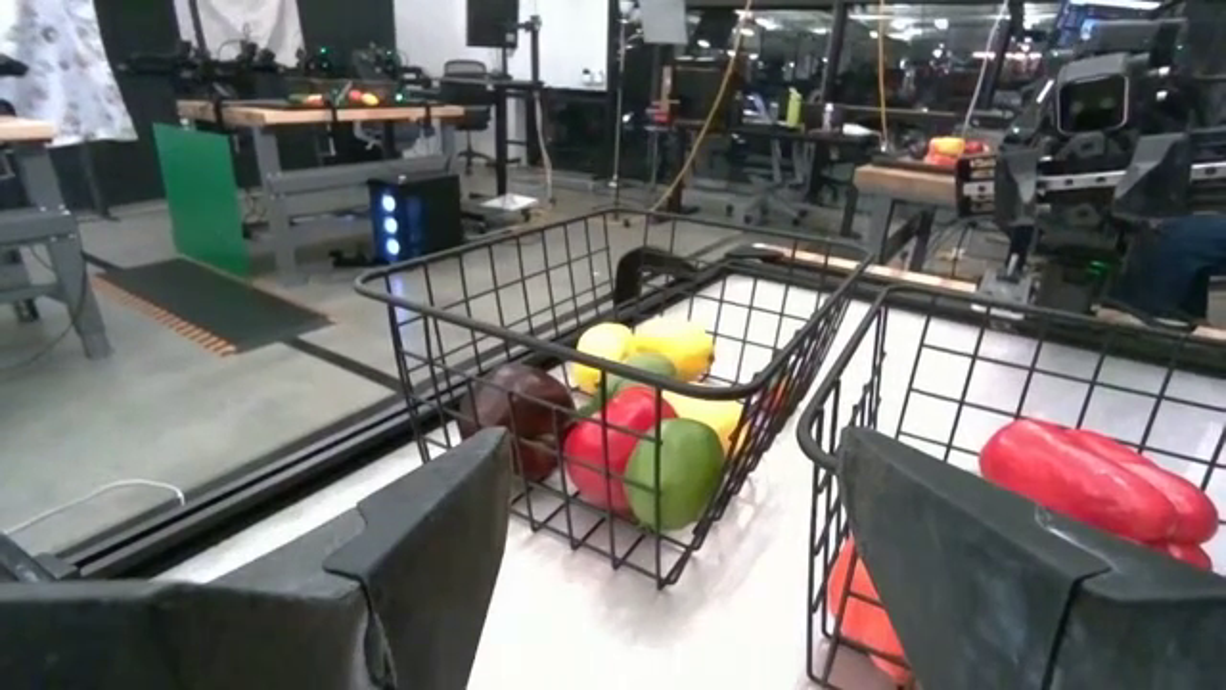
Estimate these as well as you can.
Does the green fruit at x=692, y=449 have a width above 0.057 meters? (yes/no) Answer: no
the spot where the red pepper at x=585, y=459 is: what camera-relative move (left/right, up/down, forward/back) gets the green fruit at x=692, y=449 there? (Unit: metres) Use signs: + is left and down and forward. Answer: (+0.053, +0.010, +0.029)
